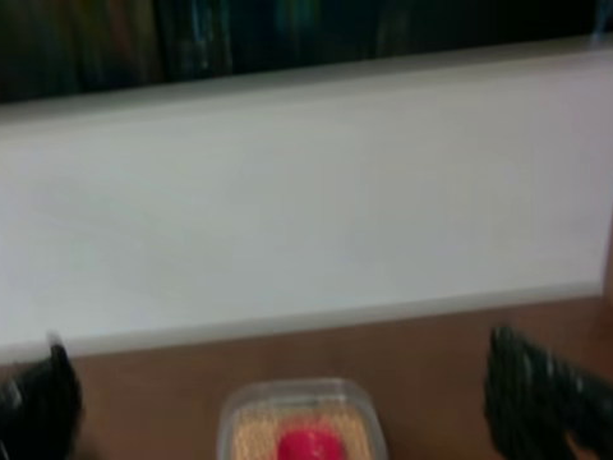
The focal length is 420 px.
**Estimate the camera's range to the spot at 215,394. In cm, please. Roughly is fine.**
Roughly 55 centimeters from the viewpoint.

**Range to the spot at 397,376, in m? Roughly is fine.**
The camera is 0.57 meters from the spot at 397,376.

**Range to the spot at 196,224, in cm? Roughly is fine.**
I'd estimate 60 centimeters.

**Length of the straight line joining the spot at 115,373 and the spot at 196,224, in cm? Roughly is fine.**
Straight line: 25 centimeters.

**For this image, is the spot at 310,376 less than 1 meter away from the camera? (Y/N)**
Y.

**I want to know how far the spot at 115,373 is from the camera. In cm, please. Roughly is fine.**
59 centimeters or so.

